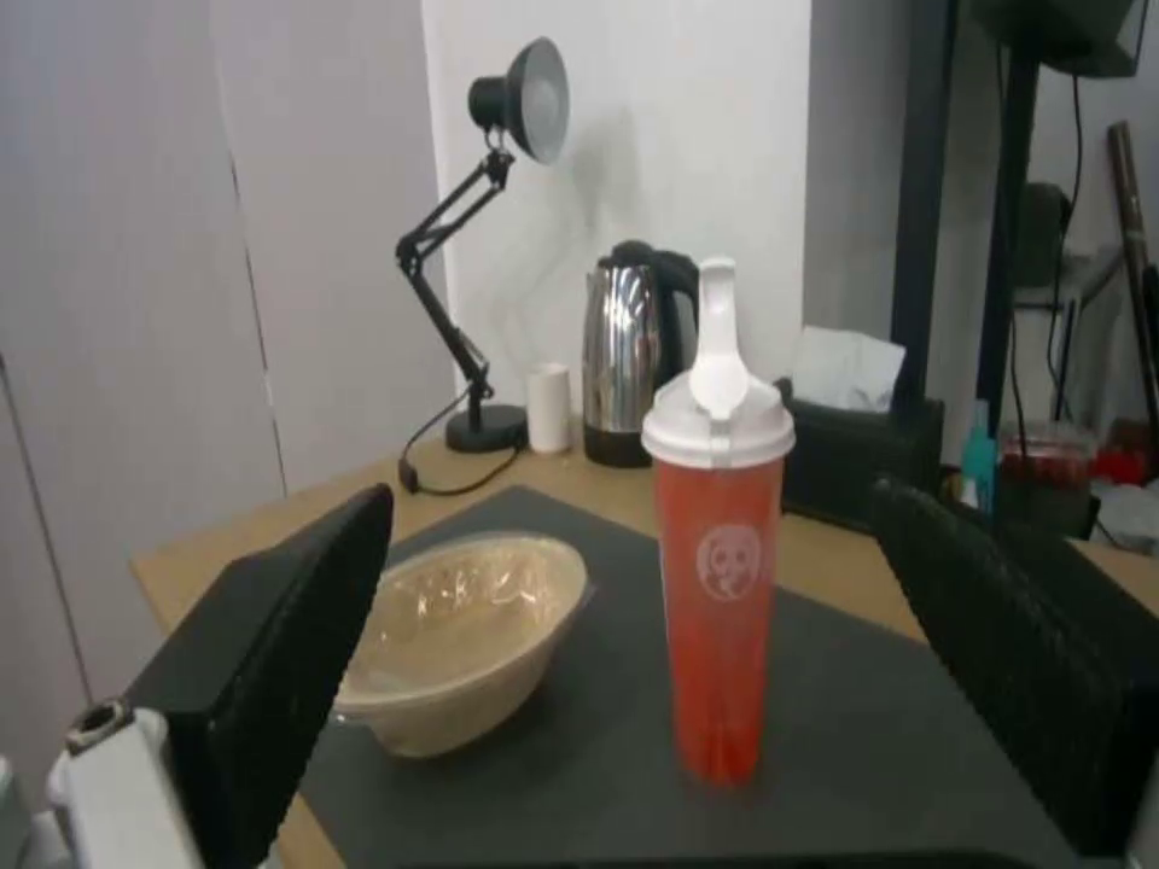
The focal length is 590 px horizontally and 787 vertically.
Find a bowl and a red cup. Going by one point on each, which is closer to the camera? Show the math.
Bowl: pixel (469, 619), depth ≈ 49.3 cm
Red cup: pixel (718, 511), depth ≈ 32.4 cm
Compare the depths: 32.4 < 49.3
Closer: red cup
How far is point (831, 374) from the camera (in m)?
0.701
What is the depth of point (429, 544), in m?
0.690
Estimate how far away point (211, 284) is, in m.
1.164
